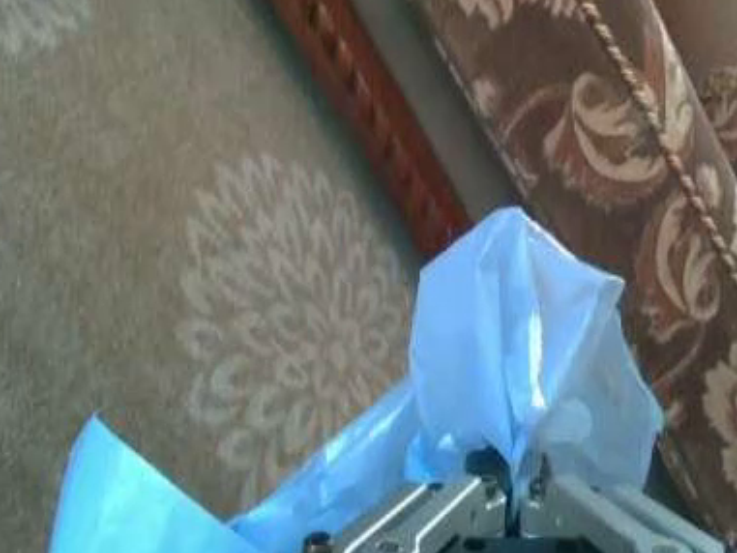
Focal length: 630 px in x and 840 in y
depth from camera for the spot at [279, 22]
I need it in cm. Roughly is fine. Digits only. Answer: 98
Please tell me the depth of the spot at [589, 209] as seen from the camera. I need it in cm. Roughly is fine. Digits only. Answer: 72
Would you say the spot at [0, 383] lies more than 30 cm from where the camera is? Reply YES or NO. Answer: YES
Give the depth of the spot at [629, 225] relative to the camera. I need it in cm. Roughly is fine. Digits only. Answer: 71
